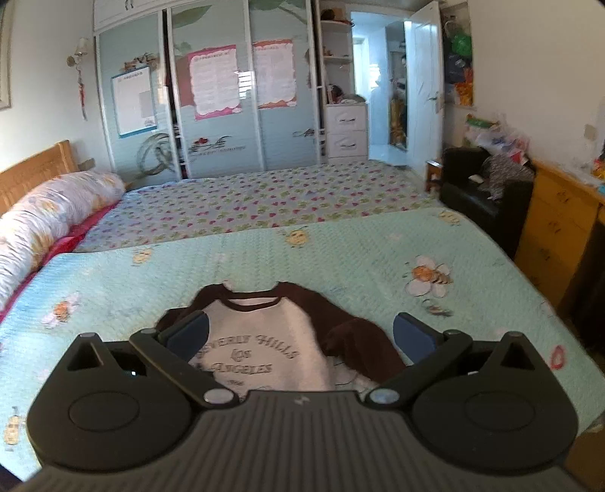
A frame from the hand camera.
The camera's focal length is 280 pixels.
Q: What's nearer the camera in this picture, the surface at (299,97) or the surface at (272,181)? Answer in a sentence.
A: That would be the surface at (272,181).
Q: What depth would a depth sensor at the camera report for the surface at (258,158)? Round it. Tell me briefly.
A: Around 2.2 meters.
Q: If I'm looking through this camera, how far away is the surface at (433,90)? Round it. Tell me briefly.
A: Roughly 2.0 meters.
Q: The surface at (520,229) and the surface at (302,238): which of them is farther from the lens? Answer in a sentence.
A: The farther one is the surface at (520,229).
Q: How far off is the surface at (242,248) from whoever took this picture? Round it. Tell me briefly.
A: 0.9 meters.
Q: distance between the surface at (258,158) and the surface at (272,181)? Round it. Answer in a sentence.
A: They're about 1.0 meters apart.
